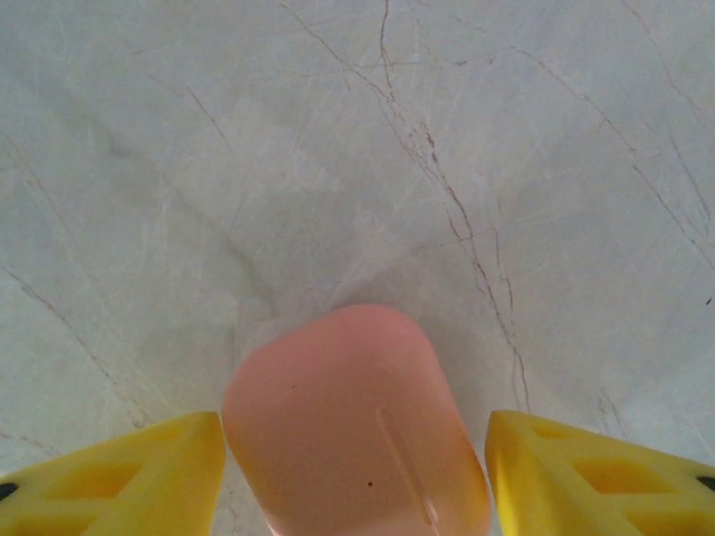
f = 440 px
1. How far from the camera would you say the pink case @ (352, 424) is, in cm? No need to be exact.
about 8 centimeters
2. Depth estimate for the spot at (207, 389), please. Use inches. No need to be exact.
about 4 inches
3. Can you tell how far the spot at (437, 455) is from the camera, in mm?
about 83 millimeters
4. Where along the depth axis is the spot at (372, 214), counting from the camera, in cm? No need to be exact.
about 10 centimeters
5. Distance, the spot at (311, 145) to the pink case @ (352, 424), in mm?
about 59 millimeters
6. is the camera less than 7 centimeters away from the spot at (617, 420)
no
